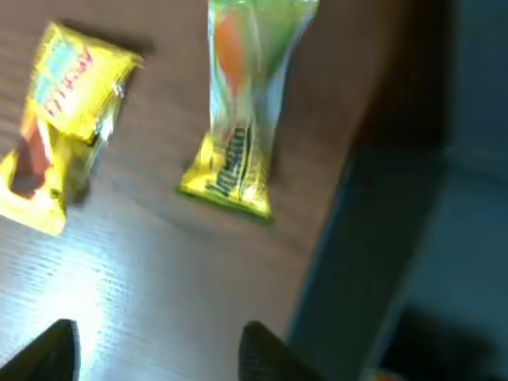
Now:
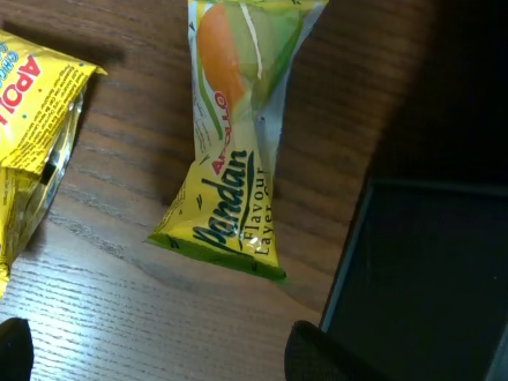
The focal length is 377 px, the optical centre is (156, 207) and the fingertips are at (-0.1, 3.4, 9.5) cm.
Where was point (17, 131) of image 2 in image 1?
[75, 105]
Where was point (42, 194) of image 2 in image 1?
[89, 156]
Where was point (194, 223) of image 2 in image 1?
[206, 176]
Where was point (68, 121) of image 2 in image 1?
[113, 100]
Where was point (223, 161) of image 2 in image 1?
[230, 130]
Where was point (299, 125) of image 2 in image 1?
[297, 103]
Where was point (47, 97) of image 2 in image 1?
[98, 79]
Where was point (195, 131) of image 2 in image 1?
[211, 108]
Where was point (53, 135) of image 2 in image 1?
[101, 109]
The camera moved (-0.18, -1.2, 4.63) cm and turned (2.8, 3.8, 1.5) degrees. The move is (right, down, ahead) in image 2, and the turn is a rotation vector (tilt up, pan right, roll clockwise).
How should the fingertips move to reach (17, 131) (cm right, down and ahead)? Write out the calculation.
Match in image 1: (75, 105)
Lens distortion: small
Corrected for the turn = (75, 105) rotated by (-2.8, -3.8, -1.5) degrees = (47, 125)
Shift in x = 47 - 17 = 30 px
Pixels from centre = 47 - 156 = -109 px
Depth = (focal length · move right - pixels from centre · move ahead) / shift = (377 · (-0.18) - (-109) · 4.63) / 30 = (-67.86 - (-504.67)) / 30 = 436.81 / 30 = 14.6 cm
Right of the camera = (x - centre x) · depth / focal length = (17 - 156) · 14.6 / 377 = -5.4 cm
Down from the camera = (y - centre y) · depth / focal length = (131 - 207) · 14.6 / 377 = -2.9 cm
Offset = (right, down, depth) - fingertips = (-5.4, -2.9, 14.6) - (-0.1, 3.4, 9.5) = (-5.3, -6.3, 5.1) cm
Is that point where the fingertips would close? no
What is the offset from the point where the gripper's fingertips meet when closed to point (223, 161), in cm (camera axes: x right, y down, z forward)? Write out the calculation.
Match in image 1: (230, 130)
Lens distortion: small
Corrected for the turn = (230, 130) rotated by (-2.8, -3.8, -1.5) degrees = (202, 148)
Shift in x = 202 - 223 = -21 px
Pixels from centre = 202 - 156 = 46 px
Depth = (focal length · move right - pixels from centre · move ahead) / shift = (377 · (-0.18) - 46 · 4.63) / (-21) = (-67.86 - 212.98) / (-21) = -280.84 / (-21) = 13.4 cm
Right of the camera = (x - centre x) · depth / focal length = (223 - 156) · 13.4 / 377 = 2.4 cm
Down from the camera = (y - centre y) · depth / focal length = (161 - 207) · 13.4 / 377 = -1.6 cm
Offset = (right, down, depth) - fingertips = (2.4, -1.6, 13.4) - (-0.1, 3.4, 9.5) = (2.5, -5.0, 3.9) cm
Is that point where the fingertips would close? no
